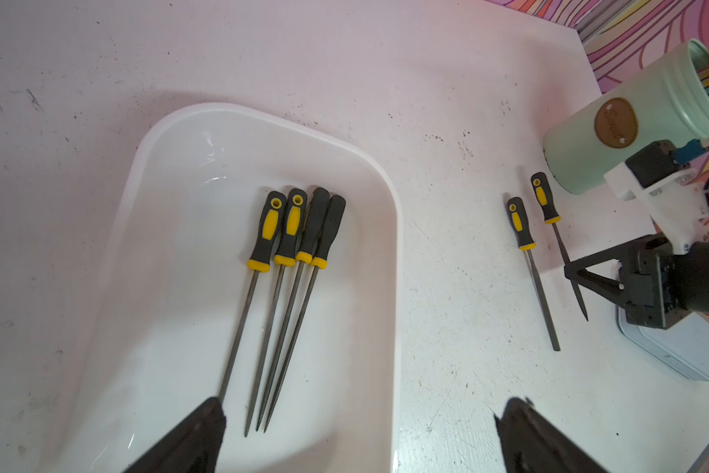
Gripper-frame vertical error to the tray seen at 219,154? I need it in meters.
0.053 meters up.
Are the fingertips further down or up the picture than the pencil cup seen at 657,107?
Down.
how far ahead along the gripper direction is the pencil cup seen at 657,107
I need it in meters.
0.285 meters.
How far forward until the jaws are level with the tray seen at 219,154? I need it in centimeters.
15.7 centimeters.
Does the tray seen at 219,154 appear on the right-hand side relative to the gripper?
No.
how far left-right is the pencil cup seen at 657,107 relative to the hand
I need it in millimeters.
326 millimeters to the right.
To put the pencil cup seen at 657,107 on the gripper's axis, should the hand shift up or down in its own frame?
Up.
